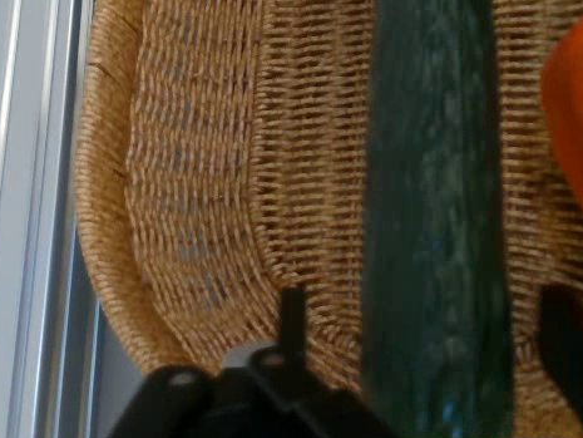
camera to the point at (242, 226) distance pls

13.9 in

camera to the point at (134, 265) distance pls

13.3 in

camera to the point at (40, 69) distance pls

18.1 in

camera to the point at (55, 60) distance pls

18.0 in

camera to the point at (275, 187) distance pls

14.0 in

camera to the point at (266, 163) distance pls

14.1 in

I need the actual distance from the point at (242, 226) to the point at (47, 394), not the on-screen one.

5.8 in

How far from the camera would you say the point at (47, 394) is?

16.0 in

